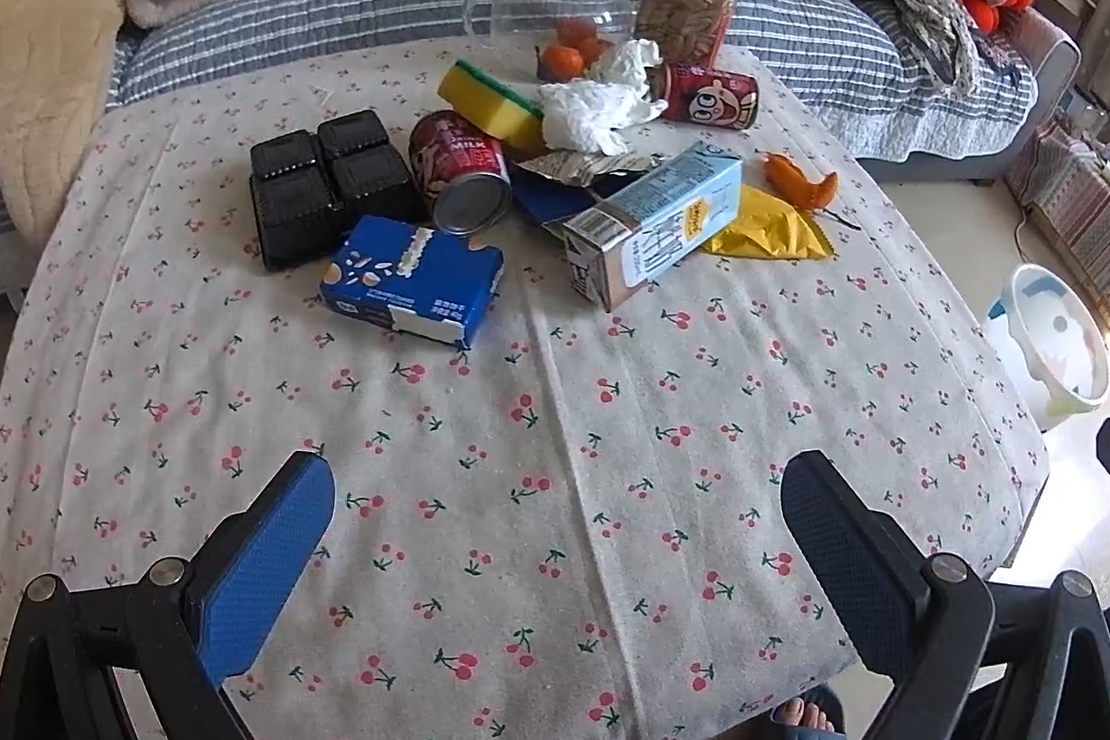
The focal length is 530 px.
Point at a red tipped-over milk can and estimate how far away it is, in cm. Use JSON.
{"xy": [465, 171], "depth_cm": 30.0}
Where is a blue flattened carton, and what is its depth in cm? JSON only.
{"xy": [413, 281], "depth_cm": 28.1}
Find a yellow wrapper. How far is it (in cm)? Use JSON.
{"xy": [770, 232], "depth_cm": 36.0}
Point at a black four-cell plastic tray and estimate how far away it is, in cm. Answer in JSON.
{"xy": [324, 184], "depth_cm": 31.0}
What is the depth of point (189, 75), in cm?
42.7
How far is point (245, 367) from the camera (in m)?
0.260
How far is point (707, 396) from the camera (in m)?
0.282
